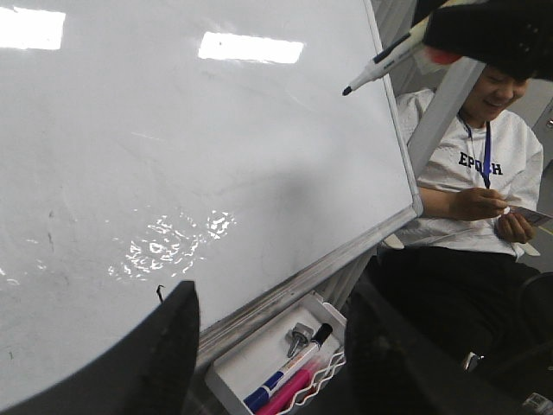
1. Is the gripper positioned left of the pink marker located at (x=302, y=378)? (Y/N)
Y
2. OK, so which way does the white pen tray located at (x=237, y=373) need to be slid to line up with the gripper, left or right in this view?
right
3. moving the gripper 0.5m forward: do the fingertips end up short of the pink marker located at (x=302, y=378)? (Y/N)
N
